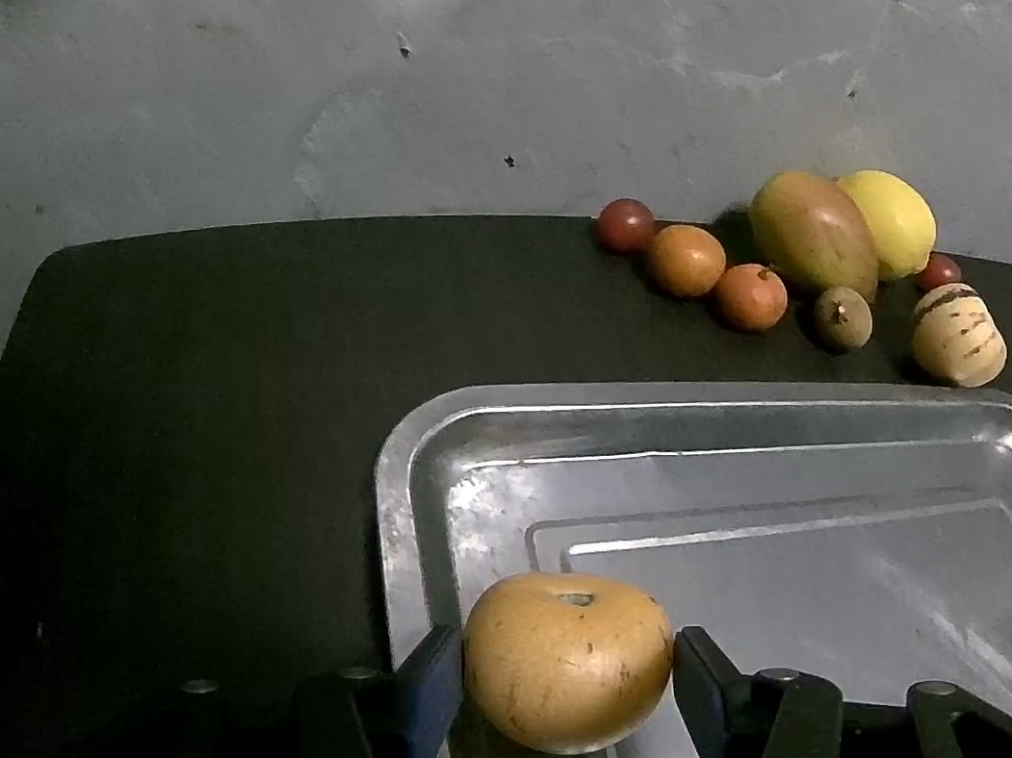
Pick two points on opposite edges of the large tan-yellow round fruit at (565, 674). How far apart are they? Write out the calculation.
Real size ≈ 4.1 cm
Endpoints: (561, 755), (571, 574)
Apparent size = sqrt((571 - 561)^2 + (755 - 574)^2) = 181 px
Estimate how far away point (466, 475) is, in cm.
22.3
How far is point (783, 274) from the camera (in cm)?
31.9
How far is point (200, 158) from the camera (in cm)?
25.1
